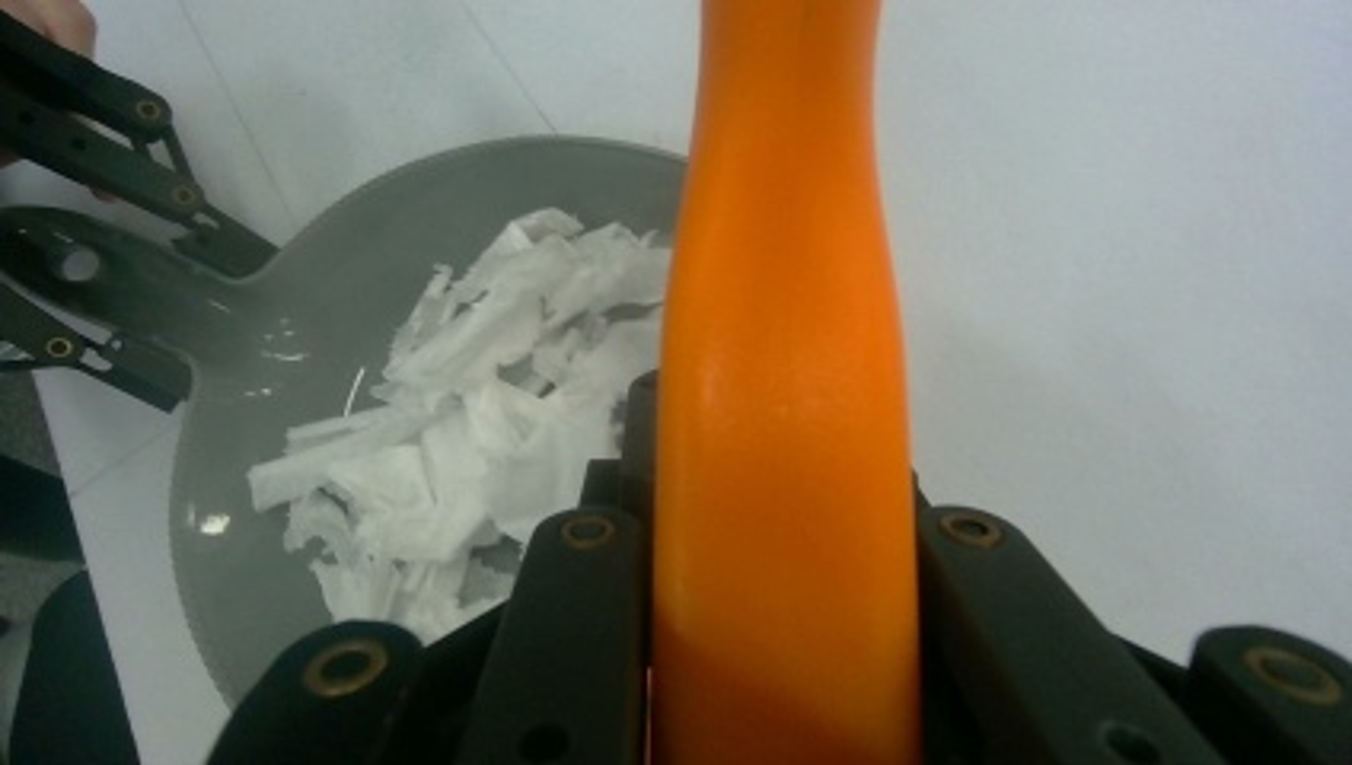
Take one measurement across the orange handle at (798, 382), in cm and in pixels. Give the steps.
Actual size ≈ 2.6 cm
Endpoints: (661, 382), (903, 382)
Size in pixels = 903 − 661 = 242 px
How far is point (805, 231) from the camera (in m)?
0.074
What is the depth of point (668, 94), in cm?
22.3
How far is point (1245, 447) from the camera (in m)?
0.164
